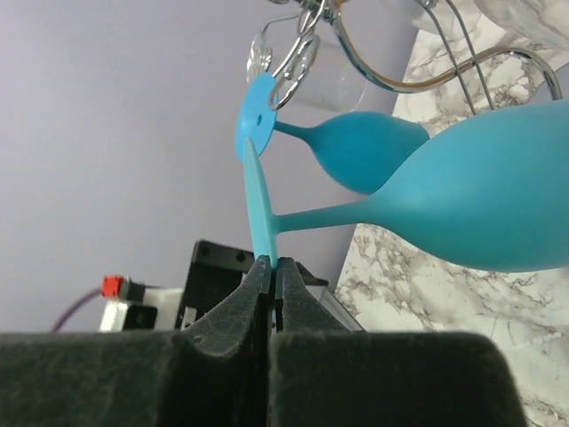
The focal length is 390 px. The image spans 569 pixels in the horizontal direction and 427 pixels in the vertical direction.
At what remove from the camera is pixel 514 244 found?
0.155m

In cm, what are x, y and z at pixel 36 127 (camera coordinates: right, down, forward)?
(-42.1, -14.5, 65.7)

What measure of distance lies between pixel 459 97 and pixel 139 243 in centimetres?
62.0

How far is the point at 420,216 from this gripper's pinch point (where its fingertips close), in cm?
6.3

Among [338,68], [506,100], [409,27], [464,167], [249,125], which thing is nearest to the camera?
[464,167]

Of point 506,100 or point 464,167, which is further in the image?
point 506,100

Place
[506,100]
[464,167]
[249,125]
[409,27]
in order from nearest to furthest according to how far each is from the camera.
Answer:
1. [464,167]
2. [249,125]
3. [506,100]
4. [409,27]

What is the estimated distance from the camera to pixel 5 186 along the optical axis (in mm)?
666

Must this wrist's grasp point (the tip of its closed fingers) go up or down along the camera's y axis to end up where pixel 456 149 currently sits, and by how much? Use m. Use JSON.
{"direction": "up", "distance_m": 0.046}

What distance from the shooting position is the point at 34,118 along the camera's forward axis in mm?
654

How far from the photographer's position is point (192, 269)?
344 millimetres

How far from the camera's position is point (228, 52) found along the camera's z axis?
0.711m

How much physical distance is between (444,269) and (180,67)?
1.836 feet

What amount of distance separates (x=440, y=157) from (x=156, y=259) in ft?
2.268

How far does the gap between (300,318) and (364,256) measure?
68.8 centimetres

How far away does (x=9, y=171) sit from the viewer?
2.170 feet

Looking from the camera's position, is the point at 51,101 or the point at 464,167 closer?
the point at 464,167

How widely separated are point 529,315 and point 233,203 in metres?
0.536

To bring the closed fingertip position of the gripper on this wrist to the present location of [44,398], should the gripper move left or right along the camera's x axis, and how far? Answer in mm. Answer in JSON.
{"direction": "left", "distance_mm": 17}

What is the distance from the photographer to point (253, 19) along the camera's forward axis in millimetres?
709

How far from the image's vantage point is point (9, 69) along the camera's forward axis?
0.629 m

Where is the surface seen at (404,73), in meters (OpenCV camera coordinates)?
(0.252, -0.294, 0.805)

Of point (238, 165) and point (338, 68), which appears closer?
point (338, 68)

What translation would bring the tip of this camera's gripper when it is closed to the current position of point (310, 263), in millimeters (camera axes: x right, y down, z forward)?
(60, 91, 705)

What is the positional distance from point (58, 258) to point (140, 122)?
294mm

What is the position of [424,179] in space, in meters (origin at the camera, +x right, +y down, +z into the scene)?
(0.058, -0.014, 0.158)

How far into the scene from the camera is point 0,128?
0.644m
